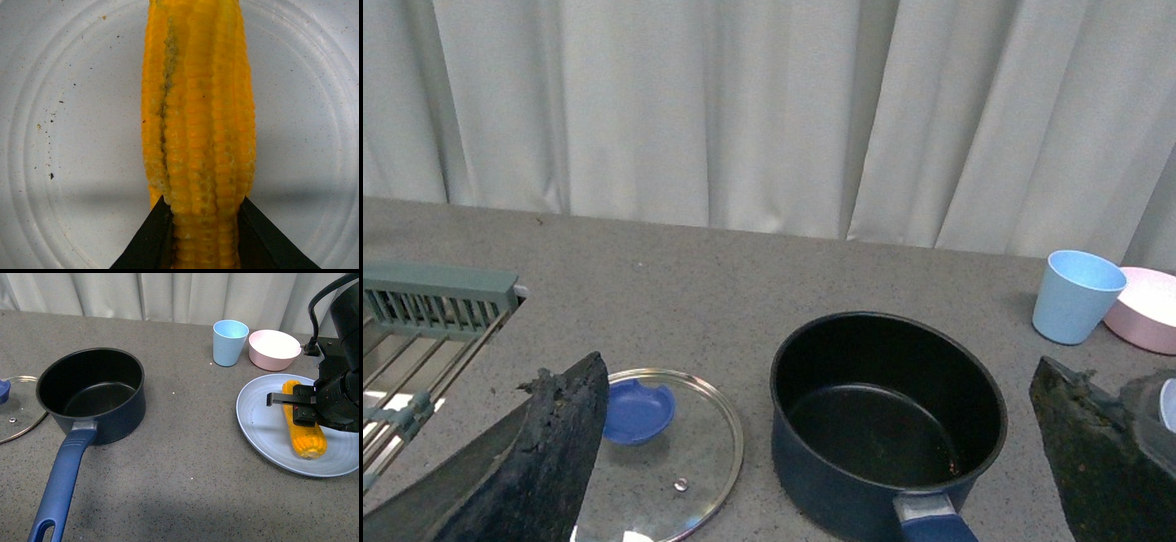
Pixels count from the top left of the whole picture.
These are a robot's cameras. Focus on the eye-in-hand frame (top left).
The nearer to the camera, of the point at 289,226 and the point at 288,240, is the point at 288,240.
The distance between the lens and the corn at 199,139 is 0.079 m.
The vector from the point at 218,0 to the corn at 199,139 has a length of 0.047 m.
The point at 218,0 sits 0.084 m from the camera.
The point at 56,75 appears at a camera distance of 0.124 m.
The straight-line distance between the point at 207,177 and the point at 289,226 is 0.076 m.
